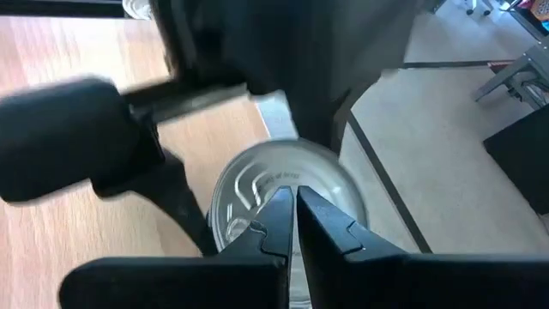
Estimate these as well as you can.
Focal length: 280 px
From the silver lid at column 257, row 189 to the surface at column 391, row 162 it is 171.0 cm.
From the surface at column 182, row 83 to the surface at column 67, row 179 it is 5.9 cm.
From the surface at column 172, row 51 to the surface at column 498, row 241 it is 212.5 cm.
